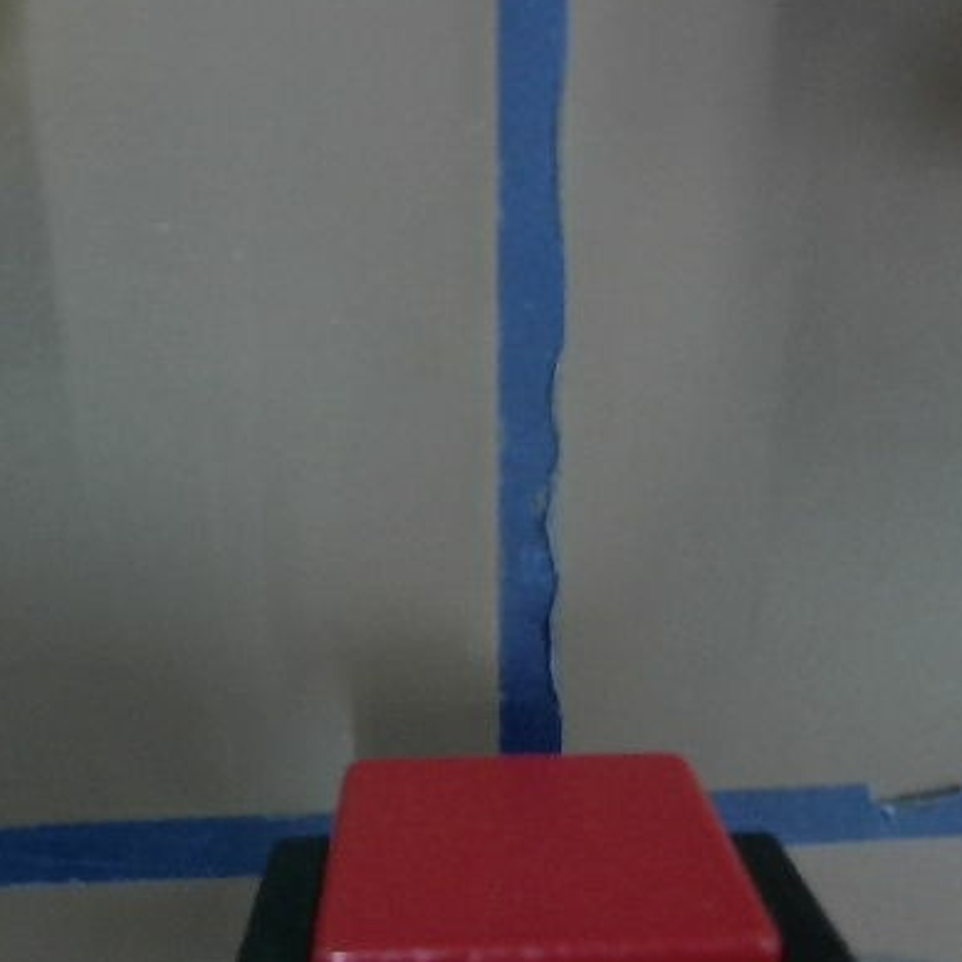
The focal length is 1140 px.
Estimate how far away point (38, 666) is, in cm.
17.2
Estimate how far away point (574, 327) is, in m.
0.169
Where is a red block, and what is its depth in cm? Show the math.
Location: (537, 916)
Edges: (320, 916), (765, 916)
Size in pixels = 765 - 320 = 445 px
Real size ≈ 5.0 cm
Distance from the camera = focal length * real size / size in pixels = 1140 * 5.0 / 445 = 12.8 cm
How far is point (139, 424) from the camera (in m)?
0.167
